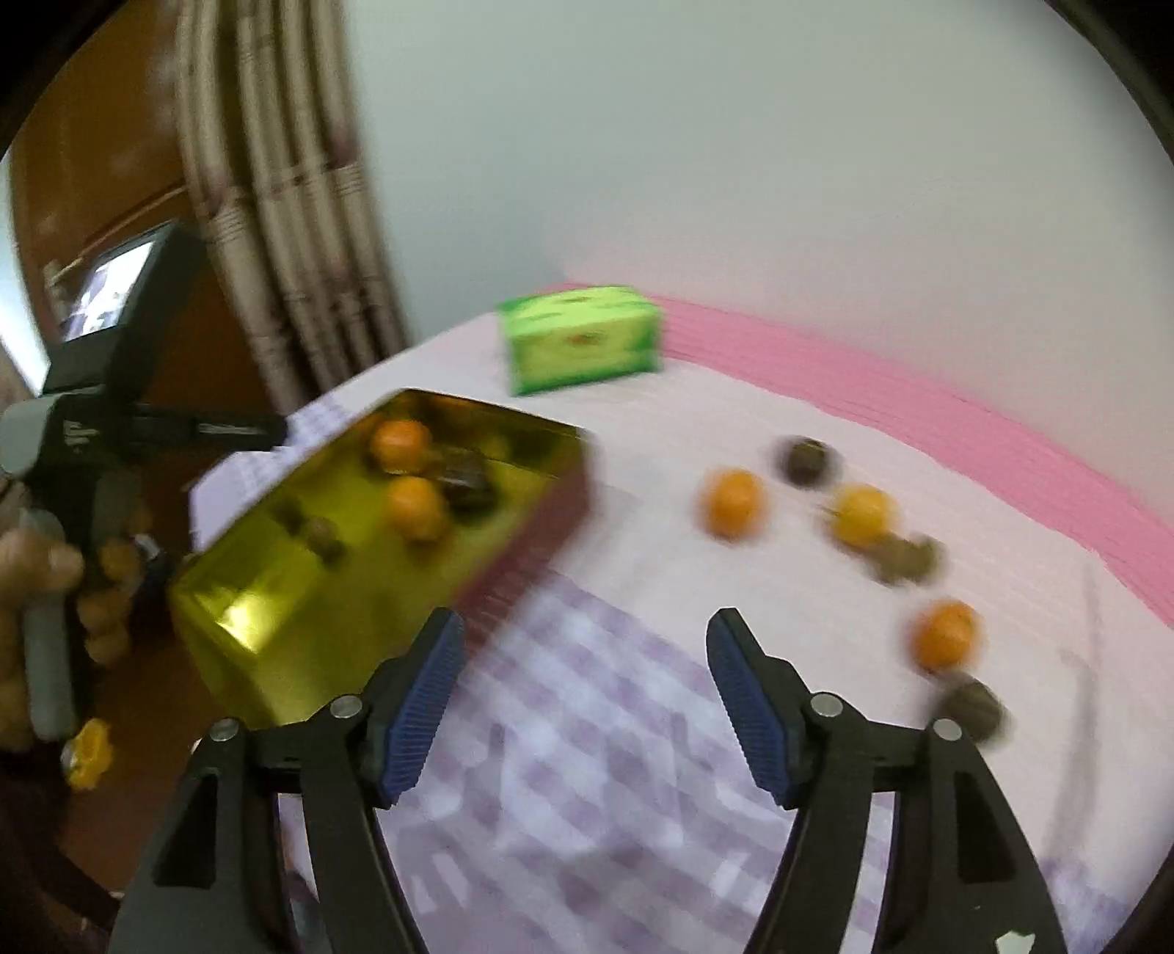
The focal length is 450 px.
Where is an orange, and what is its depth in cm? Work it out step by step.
Pixel: (735, 498)
Edge pixels: (734, 470), (734, 539)
Size in pixels = 539 - 470 = 69 px
True size ≈ 3.8 cm
Depth = focal length * true size / size in pixels = 450 * 3.8 / 69 = 24.8 cm
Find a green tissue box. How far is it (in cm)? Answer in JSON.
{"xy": [580, 336], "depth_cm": 35.8}
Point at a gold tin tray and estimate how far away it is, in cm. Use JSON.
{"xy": [283, 630], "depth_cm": 22.1}
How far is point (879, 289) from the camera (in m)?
0.352
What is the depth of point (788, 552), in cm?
23.5
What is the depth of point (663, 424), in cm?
33.5
